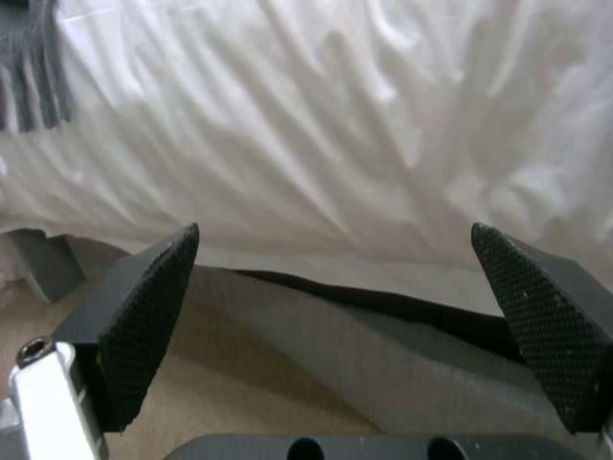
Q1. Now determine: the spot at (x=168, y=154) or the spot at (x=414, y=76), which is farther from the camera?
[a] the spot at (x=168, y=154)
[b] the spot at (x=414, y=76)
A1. a

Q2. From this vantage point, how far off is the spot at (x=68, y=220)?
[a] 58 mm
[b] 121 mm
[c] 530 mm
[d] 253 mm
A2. c

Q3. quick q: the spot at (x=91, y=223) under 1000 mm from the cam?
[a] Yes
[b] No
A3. a

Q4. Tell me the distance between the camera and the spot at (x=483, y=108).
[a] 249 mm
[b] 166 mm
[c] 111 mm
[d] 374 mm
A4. a

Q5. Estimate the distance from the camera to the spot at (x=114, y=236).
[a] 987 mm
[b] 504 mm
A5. b

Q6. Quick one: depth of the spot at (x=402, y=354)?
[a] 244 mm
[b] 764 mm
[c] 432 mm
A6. c

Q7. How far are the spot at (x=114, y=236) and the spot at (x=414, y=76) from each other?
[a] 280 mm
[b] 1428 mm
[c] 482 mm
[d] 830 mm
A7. c

